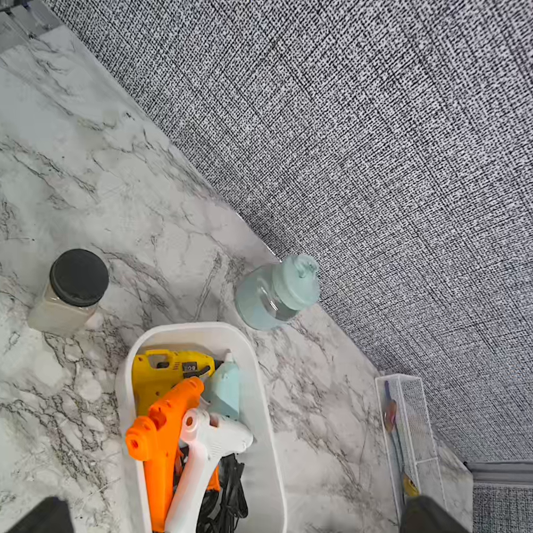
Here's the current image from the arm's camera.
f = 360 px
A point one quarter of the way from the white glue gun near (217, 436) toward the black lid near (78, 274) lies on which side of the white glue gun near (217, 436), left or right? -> left
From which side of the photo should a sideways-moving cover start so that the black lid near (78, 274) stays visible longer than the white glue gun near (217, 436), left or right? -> right
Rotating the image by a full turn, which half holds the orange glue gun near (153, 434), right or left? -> left
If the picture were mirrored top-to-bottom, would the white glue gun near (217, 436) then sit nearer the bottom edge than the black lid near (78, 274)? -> no
